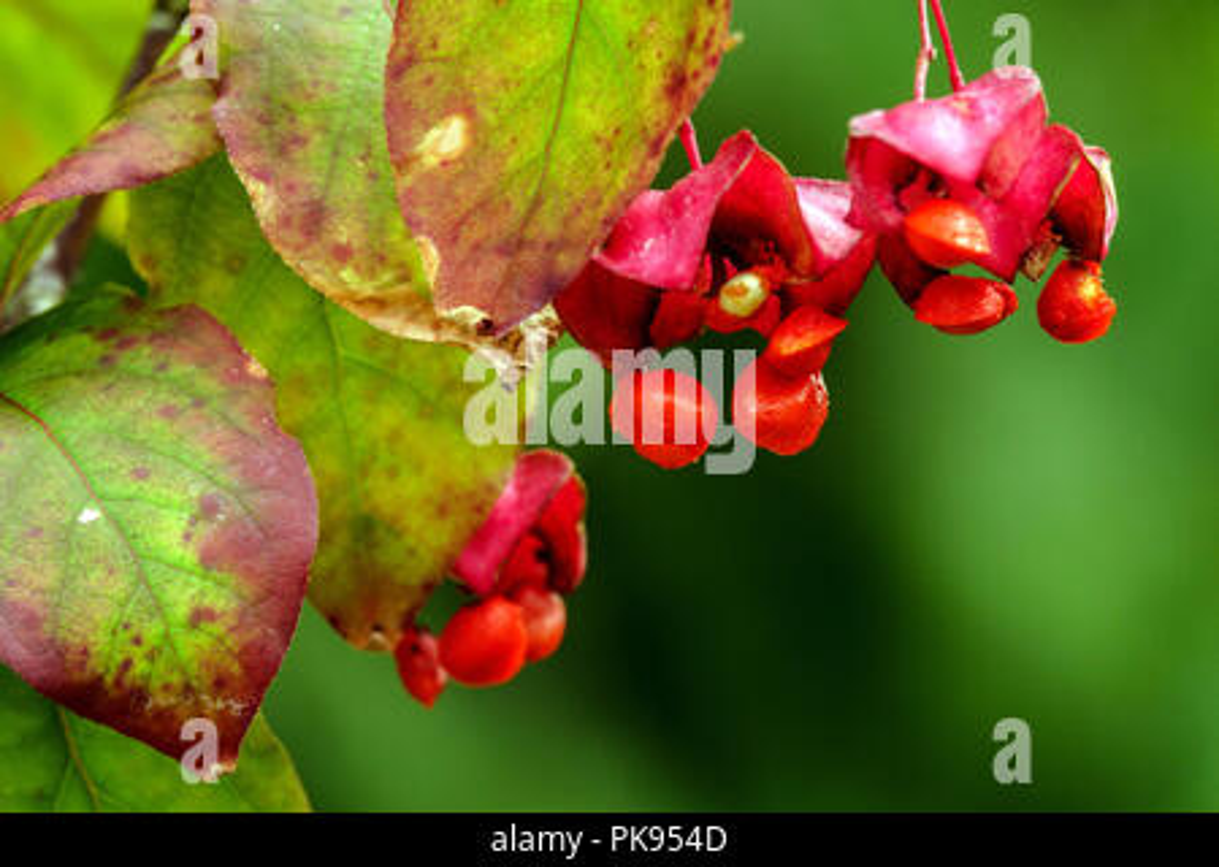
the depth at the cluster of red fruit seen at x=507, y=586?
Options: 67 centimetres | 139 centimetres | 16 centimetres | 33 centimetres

16 centimetres

